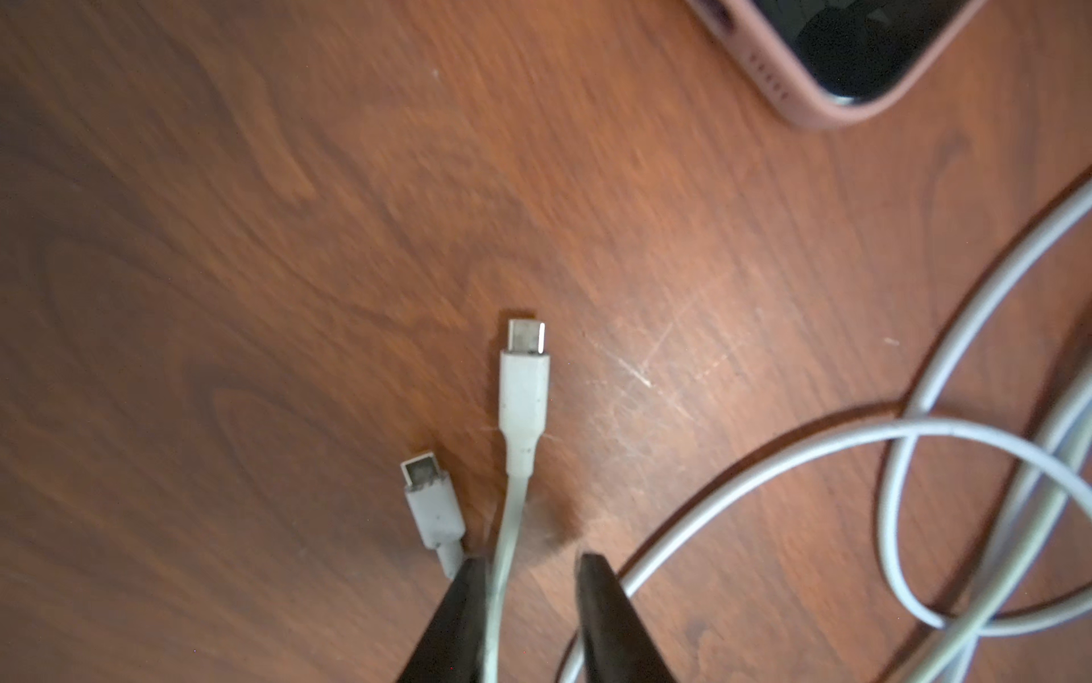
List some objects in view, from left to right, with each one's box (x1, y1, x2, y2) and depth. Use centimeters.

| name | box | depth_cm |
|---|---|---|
| white USB cable | [401, 451, 465, 579] | 9.5 |
| white USB cable | [481, 319, 549, 683] | 8.6 |
| pink smartphone | [688, 0, 985, 127] | 7.3 |

